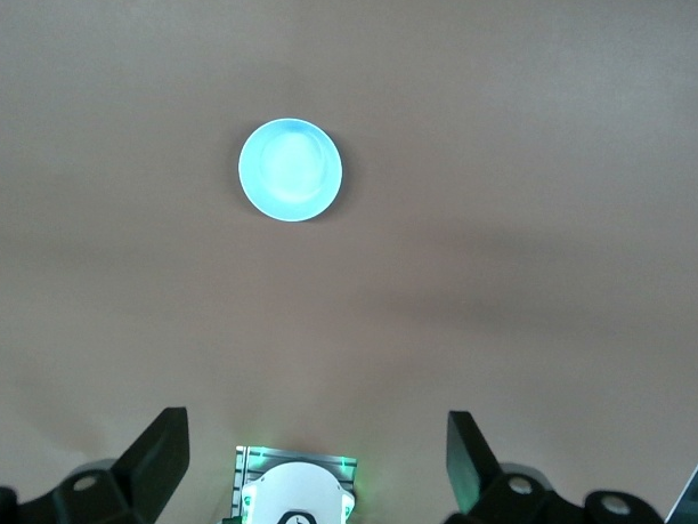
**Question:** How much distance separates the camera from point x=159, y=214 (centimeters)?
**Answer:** 57.6 cm

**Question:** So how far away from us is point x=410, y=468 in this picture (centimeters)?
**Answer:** 73.6 cm

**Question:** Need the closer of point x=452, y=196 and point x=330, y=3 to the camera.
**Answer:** point x=330, y=3

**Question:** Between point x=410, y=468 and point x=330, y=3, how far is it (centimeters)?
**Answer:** 69.3 cm

